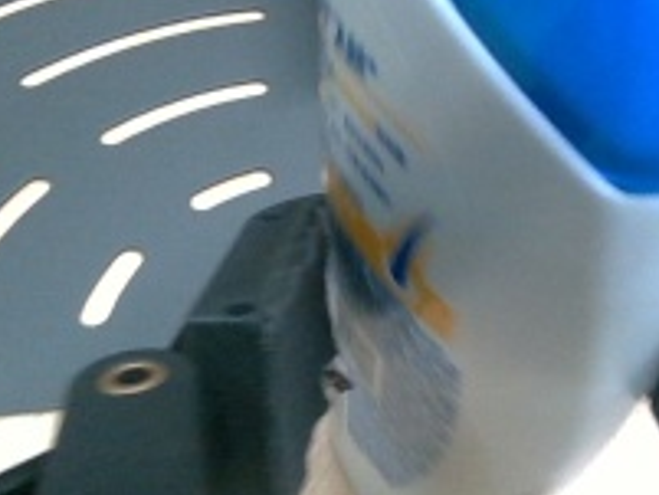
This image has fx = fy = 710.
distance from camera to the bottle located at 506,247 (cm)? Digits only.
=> 6.8
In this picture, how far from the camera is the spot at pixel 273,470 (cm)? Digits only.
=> 7.9
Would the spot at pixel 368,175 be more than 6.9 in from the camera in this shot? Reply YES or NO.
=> NO
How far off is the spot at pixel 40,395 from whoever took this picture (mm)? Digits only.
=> 184
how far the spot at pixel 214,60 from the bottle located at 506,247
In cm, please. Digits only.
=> 20.9
